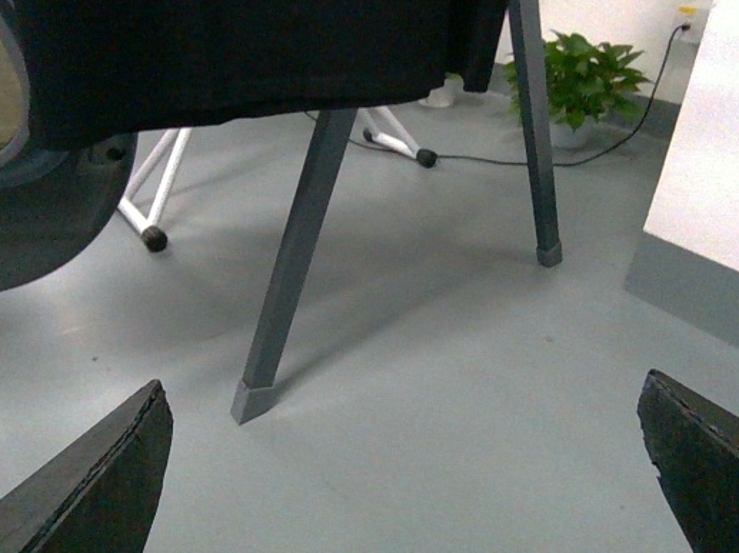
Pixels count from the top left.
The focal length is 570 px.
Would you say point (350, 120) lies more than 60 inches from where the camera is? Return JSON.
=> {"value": false}
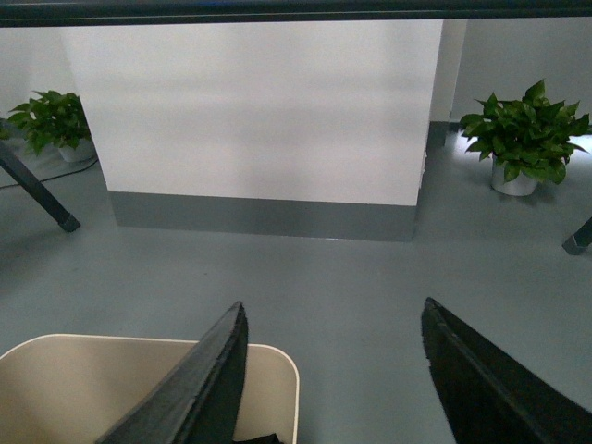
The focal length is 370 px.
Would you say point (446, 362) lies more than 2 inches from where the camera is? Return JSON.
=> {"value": true}
